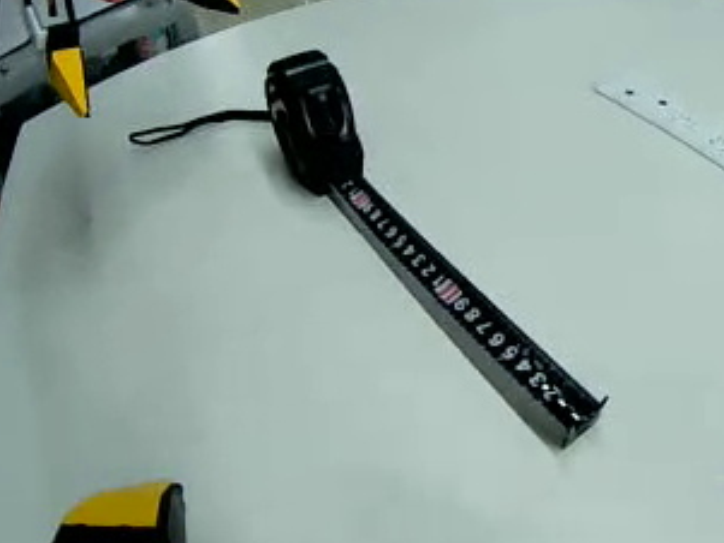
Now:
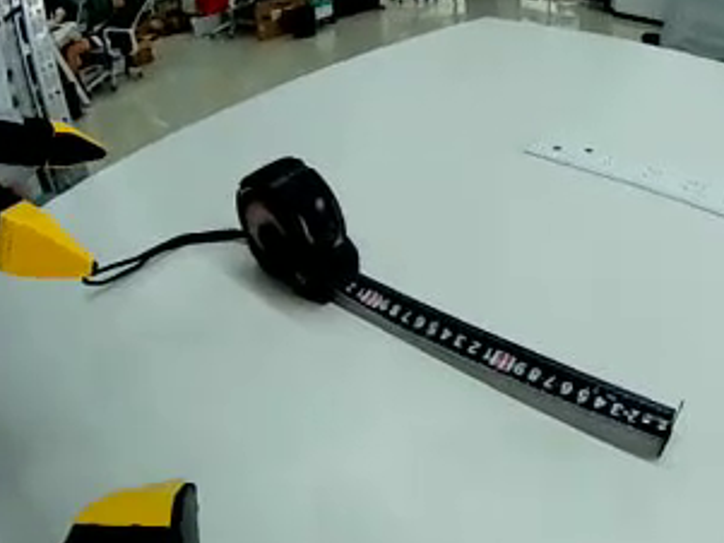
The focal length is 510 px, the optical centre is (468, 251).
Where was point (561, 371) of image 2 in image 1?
[499, 319]
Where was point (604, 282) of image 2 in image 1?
[609, 243]
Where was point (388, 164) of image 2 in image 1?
[450, 76]
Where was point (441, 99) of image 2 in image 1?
[538, 24]
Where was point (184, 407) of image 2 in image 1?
[165, 261]
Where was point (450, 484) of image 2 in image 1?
[342, 396]
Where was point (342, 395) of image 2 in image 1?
[294, 283]
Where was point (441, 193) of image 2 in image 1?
[487, 113]
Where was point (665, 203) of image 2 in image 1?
[722, 179]
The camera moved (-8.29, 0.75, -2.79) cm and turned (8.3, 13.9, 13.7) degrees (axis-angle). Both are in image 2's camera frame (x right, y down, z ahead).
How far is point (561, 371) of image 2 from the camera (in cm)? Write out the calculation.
Match in image 1: (499, 319)
Lens distortion: small
Without the rotation = (499, 319) rotated by (-8.3, -13.9, -13.7) degrees = (399, 402)
Disparity in x = 399 - 561 = -162 px
Pixels from centre = 399 - 468 = -69 px
Depth = (focal length * move right - pixels from centre * move ahead) / disparity = (510 * (-8.29) - (-69) * (-2.79)) / (-162) = (-4227.9 - 192.51) / (-162) = -4420.41 / (-162) = 27.3 cm
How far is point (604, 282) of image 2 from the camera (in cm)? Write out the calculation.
Match in image 1: (609, 243)
Lens distortion: small
Without the rotation = (609, 243) rotated by (-8.3, -13.9, -13.7) degrees = (486, 298)
Disparity in x = 486 - 604 = -118 px
Pixels from centre = 486 - 468 = 18 px
Depth = (focal length * move right - pixels from centre * move ahead) / disparity = (510 * (-8.29) - 18 * (-2.79)) / (-118) = (-4227.9 - (-50.22)) / (-118) = -4177.68 / (-118) = 35.4 cm
